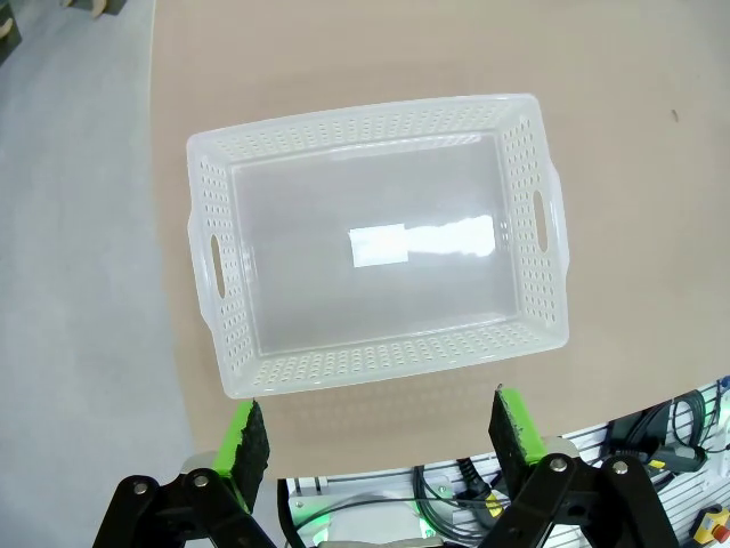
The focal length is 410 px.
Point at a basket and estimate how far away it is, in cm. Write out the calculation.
Pixel: (365, 114)
Endpoints: (358, 107), (399, 377)
Size in pixels = sqrt((399 - 358)^2 + (377 - 107)^2) = 273 px
Real size ≈ 21.4 cm
Distance = focal length * real size / size in pixels = 410 * 21.4 / 273 = 32.1 cm
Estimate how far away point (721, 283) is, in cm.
40.1
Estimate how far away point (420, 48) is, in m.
0.368
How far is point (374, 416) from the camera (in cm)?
39.6
